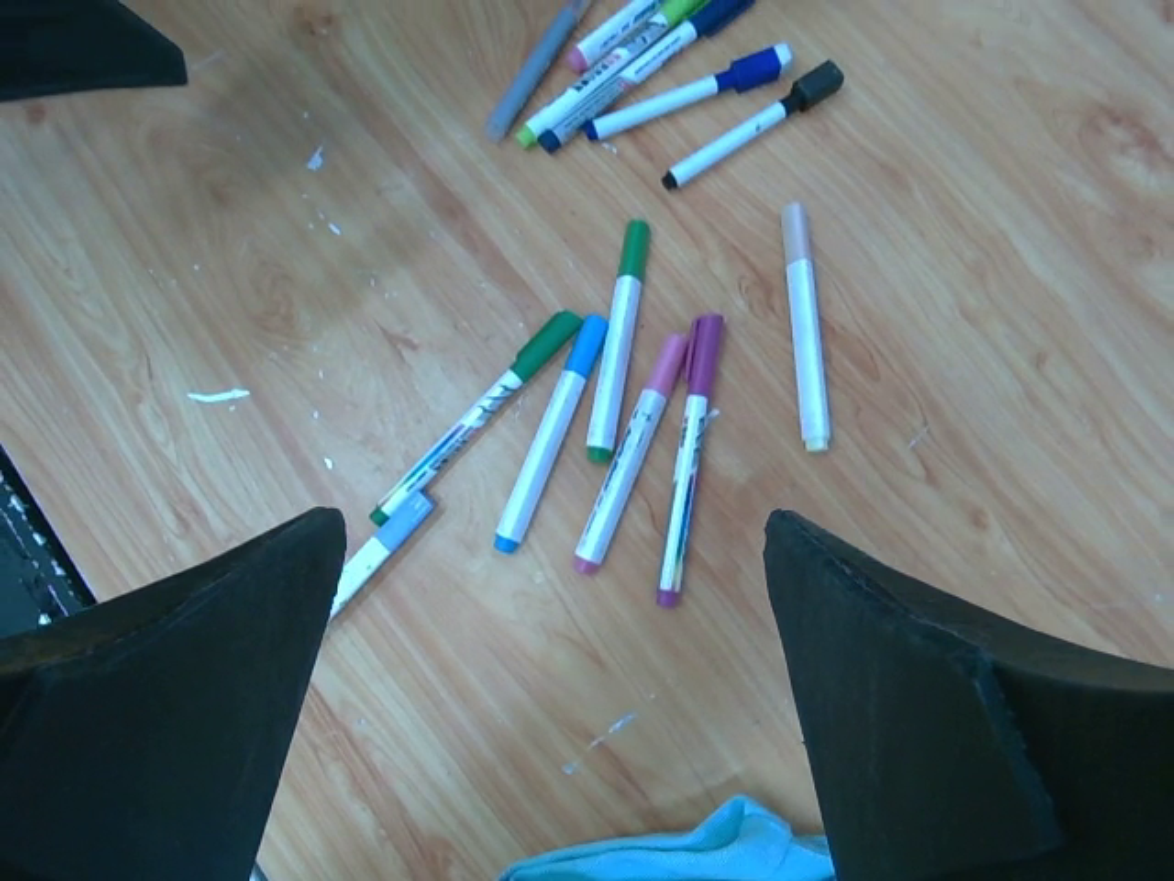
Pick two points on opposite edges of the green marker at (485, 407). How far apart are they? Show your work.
True span: about 14.0 cm
Edges: (377, 524), (573, 313)
Span in the image = sqrt((573 - 377)^2 + (524 - 313)^2) = 288 px
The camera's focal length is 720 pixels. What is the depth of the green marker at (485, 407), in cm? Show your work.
Depth = focal length * true span / span in the image = 720 * 14.0 / 288 = 35.0 cm
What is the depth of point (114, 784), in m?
0.078
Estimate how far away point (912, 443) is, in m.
0.339
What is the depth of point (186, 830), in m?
0.092
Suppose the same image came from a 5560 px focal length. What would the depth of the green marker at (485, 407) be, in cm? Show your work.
Depth = focal length * true span / span in the image = 5560 * 14.0 / 288 = 270.3 cm
